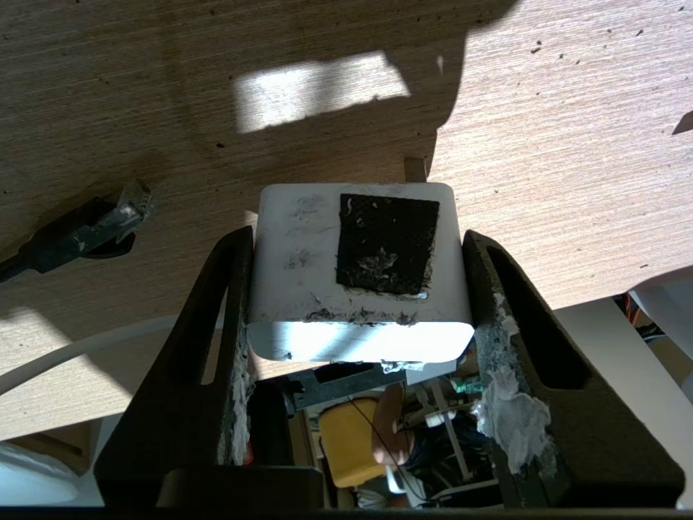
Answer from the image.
(1) How far does the camera sit from the surface at (154,420) in mm? A rough figure will do.
Solution: Approx. 72 mm.
(2) Tell which is farther away: the surface at (92,147) or the surface at (5,25).
Solution: The surface at (92,147).
(3) Which is the more faraway one, the surface at (177,144) or the surface at (160,22)?
Solution: The surface at (177,144).
(4) How far away does the surface at (218,123) sit from the point where this was shot in mm? A rough figure will do.
Solution: Approx. 138 mm.
(5) What's the camera depth reading for the surface at (263,45) in mm? A rough figure will do.
Solution: Approx. 123 mm.
